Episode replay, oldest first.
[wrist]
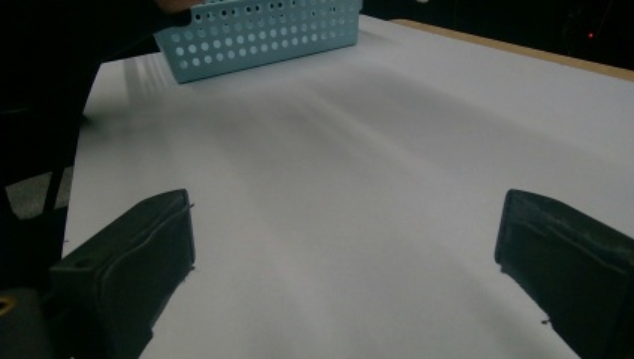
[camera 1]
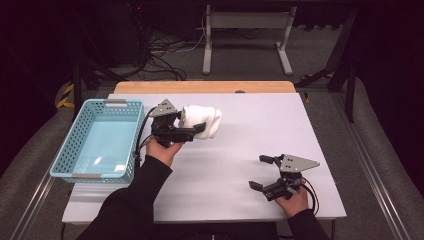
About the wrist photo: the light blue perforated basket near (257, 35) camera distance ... 40.5 centimeters
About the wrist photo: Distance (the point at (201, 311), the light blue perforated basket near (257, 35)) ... 35.1 centimeters
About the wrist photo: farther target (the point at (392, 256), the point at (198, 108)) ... the point at (198, 108)
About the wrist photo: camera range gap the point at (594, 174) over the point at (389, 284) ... 6.1 centimeters
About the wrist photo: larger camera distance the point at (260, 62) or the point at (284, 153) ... the point at (260, 62)
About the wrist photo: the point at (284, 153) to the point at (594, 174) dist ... 21.9 centimeters
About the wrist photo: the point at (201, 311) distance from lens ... 15.2 centimeters
